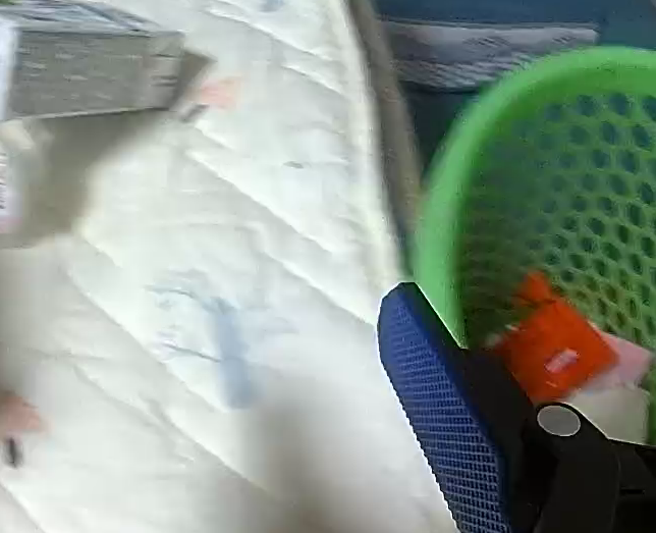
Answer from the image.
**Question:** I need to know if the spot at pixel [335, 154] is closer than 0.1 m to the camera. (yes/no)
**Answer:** no

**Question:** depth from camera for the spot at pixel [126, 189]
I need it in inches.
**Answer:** approximately 10.6 in

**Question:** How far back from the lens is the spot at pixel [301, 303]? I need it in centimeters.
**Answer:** approximately 23.7 cm

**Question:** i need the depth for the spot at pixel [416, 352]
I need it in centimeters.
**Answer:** approximately 11.0 cm

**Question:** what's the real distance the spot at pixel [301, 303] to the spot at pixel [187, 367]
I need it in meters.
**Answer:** approximately 0.048 m

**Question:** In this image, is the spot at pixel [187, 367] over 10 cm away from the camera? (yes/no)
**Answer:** yes

